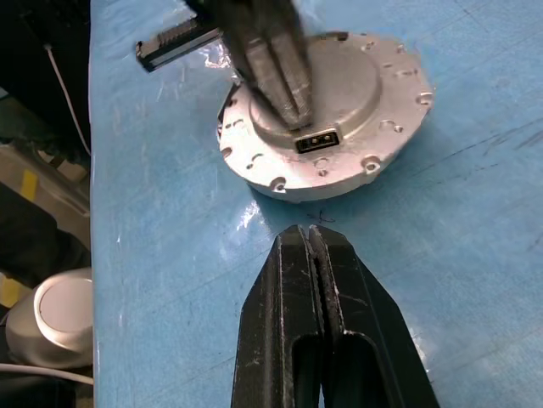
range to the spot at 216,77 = 25.3 centimeters
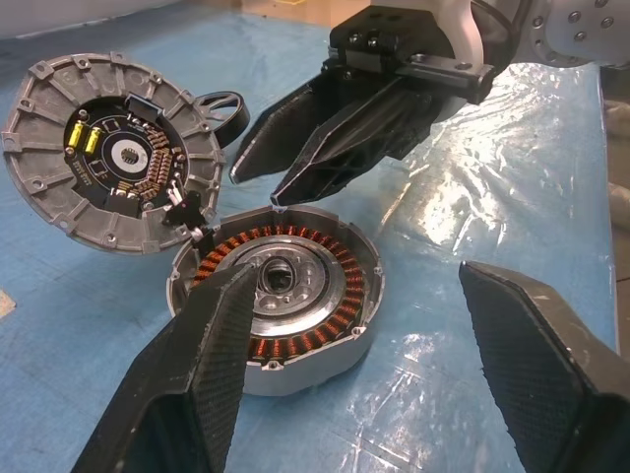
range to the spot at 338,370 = 16.1 centimeters
